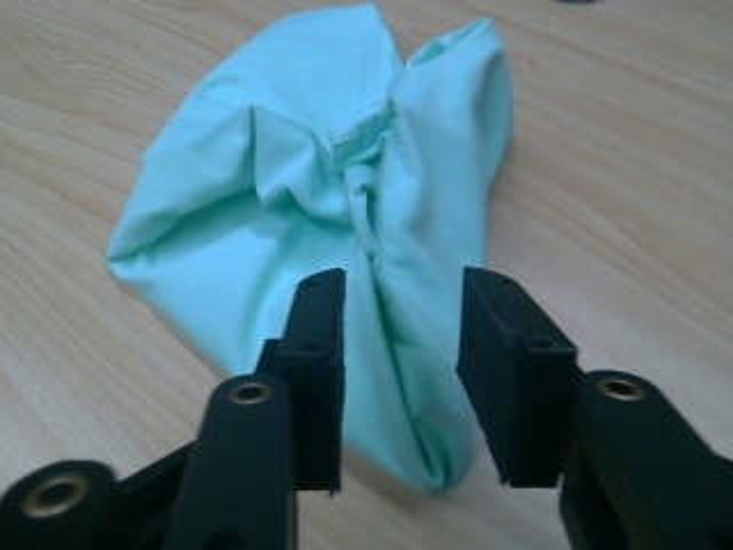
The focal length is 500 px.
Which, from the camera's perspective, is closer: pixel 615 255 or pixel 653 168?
pixel 615 255

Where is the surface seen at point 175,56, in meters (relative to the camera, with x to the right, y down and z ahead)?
(-0.105, -0.119, 0.268)

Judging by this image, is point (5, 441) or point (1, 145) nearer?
point (5, 441)

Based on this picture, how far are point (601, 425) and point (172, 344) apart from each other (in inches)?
5.91

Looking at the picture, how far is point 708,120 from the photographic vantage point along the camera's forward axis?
0.24 metres

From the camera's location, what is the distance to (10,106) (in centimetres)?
24.7

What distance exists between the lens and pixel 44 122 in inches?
9.46

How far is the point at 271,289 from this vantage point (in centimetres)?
18.0

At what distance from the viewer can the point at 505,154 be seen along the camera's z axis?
0.22 meters

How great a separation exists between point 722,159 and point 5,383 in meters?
0.31

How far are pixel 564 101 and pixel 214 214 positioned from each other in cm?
17.9

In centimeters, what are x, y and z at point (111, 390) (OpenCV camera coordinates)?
(-8.7, 4.0, 16.7)

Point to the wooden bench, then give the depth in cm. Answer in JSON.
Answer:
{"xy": [10, 230], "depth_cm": 20.5}

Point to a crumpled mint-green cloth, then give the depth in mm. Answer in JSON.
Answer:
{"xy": [330, 207], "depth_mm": 180}

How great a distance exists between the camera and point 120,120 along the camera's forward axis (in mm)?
240

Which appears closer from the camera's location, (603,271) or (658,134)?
(603,271)

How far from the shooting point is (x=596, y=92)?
253mm

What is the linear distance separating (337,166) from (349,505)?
11.5 cm

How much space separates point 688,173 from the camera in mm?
224
